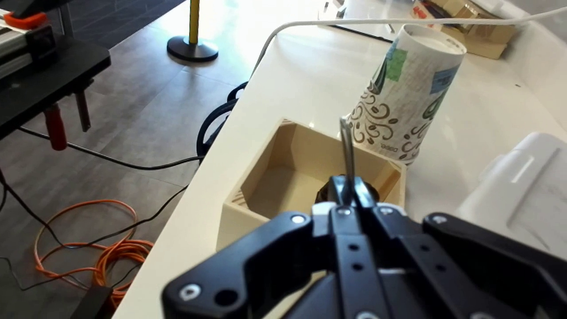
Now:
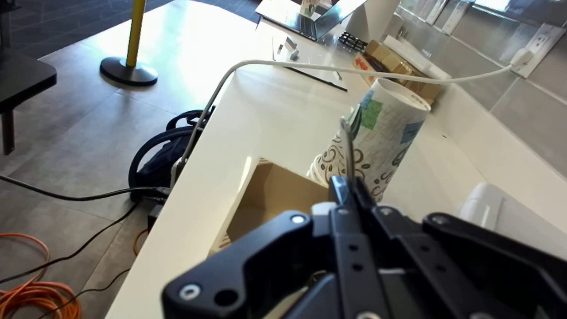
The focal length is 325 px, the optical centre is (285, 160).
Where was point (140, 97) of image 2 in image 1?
[203, 73]
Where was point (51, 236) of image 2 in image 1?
[137, 202]
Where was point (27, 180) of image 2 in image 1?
[114, 154]
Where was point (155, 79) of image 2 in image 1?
[216, 53]
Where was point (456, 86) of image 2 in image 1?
[536, 24]
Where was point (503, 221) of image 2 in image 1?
[552, 172]
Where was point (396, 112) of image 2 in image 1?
[422, 60]
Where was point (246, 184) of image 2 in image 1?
[265, 144]
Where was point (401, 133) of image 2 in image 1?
[430, 82]
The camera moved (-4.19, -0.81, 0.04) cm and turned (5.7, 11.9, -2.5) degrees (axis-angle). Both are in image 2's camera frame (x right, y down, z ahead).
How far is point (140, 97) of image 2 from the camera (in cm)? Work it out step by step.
In image 1: (203, 73)
Lens distortion: small
With the camera's turn undone = (203, 73) rotated by (-5.7, -11.9, 2.5) degrees = (132, 97)
Shift in x = 132 - 140 = -8 px, too small to triangulate
Estimated depth ≈ 193.2 cm
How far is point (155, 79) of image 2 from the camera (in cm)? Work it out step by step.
In image 1: (216, 53)
Lens distortion: small
With the camera's turn undone = (216, 53) rotated by (-5.7, -11.9, 2.5) degrees = (149, 78)
Shift in x = 149 - 155 = -6 px, too small to triangulate
Estimated depth ≈ 210.2 cm
